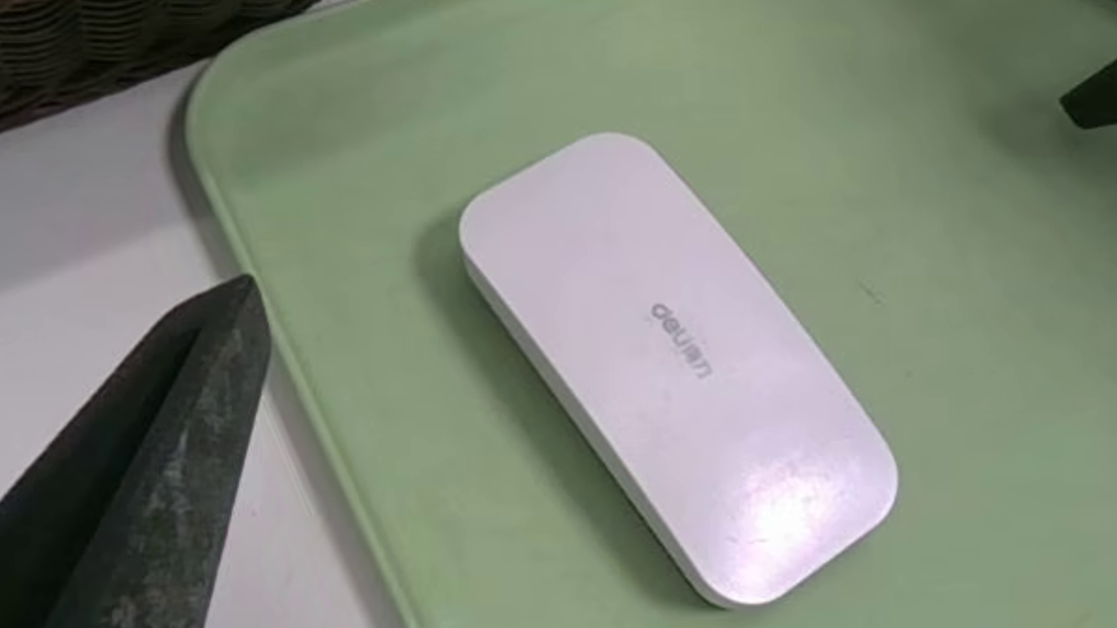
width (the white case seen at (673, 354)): 6 cm
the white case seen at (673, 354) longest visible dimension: 13 cm
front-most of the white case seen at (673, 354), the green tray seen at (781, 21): the white case
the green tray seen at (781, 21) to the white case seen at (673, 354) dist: 14 cm
